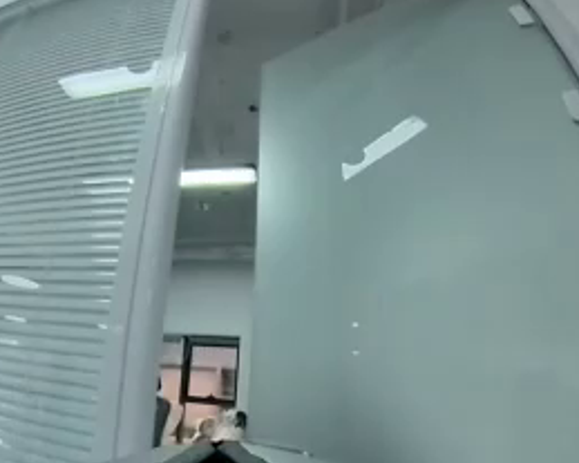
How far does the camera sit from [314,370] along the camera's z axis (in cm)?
48.9

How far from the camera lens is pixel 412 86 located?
75.9cm

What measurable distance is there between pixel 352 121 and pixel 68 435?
76.7cm

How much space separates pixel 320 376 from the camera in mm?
484

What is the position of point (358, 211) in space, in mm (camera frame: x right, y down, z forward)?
(121, -36, 604)

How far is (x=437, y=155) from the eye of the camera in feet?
2.174

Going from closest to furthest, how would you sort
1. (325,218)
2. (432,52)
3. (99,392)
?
1. (99,392)
2. (325,218)
3. (432,52)

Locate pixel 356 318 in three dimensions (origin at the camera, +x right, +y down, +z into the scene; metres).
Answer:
(0.107, 0.132, 0.520)

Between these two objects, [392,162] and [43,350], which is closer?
[43,350]

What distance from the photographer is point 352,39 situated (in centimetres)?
84.7

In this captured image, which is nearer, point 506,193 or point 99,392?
point 99,392

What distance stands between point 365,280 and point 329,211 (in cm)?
13.7

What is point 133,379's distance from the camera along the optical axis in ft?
1.346

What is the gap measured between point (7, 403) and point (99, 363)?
7.87 inches

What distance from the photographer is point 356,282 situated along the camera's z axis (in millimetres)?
544

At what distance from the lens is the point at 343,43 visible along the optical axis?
0.838 m

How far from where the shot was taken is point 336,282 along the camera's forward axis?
54.6 cm

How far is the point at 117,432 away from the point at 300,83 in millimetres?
773

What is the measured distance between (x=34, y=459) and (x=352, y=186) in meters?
0.710

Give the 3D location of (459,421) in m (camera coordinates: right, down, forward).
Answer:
(0.261, 0.264, 0.441)

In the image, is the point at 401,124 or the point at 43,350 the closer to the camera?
the point at 43,350

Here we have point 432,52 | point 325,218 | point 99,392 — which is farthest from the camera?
point 432,52

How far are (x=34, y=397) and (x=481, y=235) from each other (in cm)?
80.0
